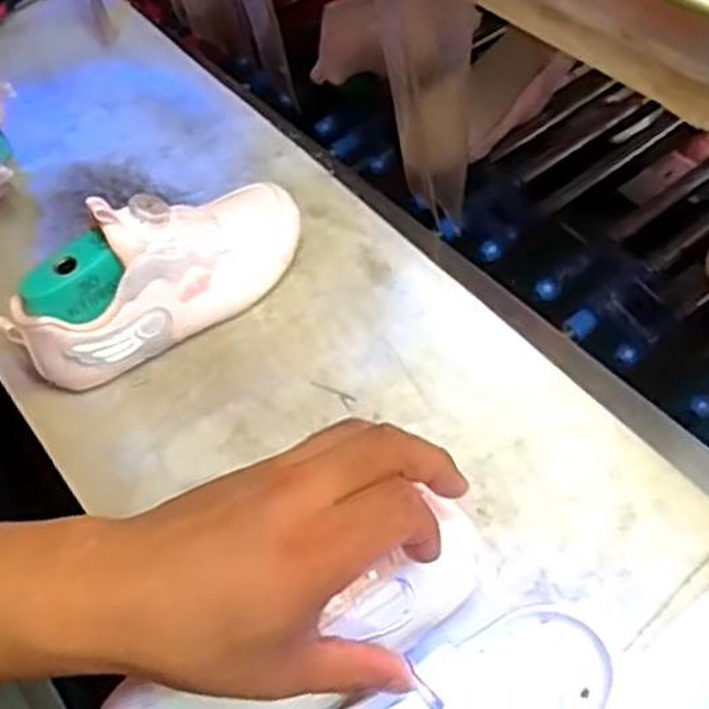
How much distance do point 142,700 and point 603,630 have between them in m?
0.222

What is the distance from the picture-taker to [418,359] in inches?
22.07

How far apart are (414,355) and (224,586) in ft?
0.860

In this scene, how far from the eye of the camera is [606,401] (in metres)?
0.525

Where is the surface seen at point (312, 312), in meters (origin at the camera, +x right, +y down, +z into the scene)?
(-0.028, -0.029, 0.593)

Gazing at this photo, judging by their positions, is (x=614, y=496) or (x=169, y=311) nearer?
(x=614, y=496)

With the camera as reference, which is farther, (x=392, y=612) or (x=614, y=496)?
(x=614, y=496)

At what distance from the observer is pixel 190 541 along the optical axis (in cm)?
33.9

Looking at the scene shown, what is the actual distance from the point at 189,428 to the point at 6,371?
5.73 inches

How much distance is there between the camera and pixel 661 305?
2.049 feet

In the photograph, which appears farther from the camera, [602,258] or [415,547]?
[602,258]

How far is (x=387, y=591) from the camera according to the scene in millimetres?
405

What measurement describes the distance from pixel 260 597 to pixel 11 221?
0.470 m

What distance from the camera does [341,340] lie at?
577mm

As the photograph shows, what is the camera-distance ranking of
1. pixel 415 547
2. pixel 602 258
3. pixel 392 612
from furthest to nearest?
pixel 602 258
pixel 392 612
pixel 415 547

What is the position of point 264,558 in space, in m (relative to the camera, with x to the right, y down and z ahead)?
(-0.033, 0.075, 0.331)

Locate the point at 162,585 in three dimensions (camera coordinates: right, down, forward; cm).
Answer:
(-7.1, 8.6, 33.4)

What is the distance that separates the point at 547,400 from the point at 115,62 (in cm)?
53.8

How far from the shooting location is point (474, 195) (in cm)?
69.1

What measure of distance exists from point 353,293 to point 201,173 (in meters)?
0.196

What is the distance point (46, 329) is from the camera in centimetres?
53.2

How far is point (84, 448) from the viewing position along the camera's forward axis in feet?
1.784

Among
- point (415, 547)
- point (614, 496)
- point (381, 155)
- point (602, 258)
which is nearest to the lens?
point (415, 547)
